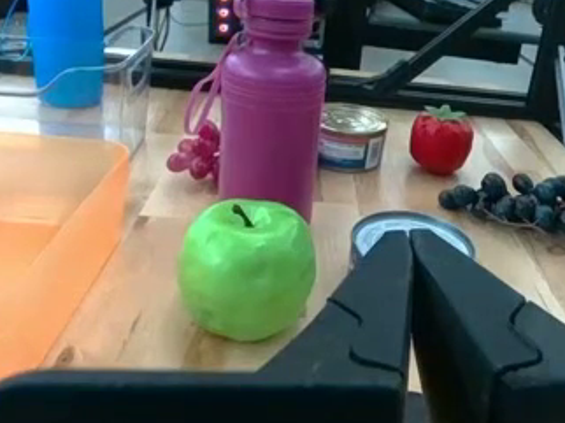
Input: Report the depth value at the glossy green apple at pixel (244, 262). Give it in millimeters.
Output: 298 mm
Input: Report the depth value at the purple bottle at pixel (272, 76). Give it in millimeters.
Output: 384 mm
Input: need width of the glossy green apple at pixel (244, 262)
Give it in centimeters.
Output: 7 cm
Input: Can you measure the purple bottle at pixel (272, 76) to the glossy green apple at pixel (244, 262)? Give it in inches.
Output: 5 in
